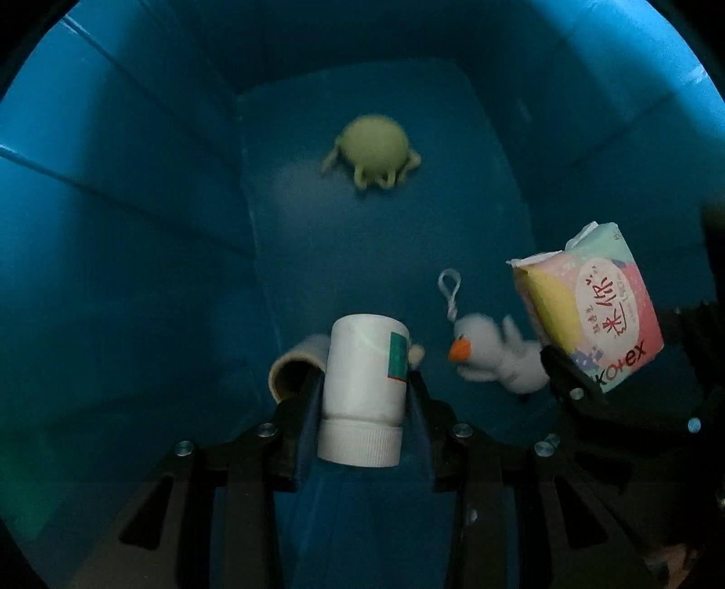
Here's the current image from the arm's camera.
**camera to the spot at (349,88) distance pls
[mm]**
around 269 millimetres

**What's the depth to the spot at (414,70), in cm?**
around 26.7 centimetres

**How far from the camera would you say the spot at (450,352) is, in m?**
around 0.255 metres

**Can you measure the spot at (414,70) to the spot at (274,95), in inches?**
around 7.4 inches

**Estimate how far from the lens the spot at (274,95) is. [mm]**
around 268 millimetres

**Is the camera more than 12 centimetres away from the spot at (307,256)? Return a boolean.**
true

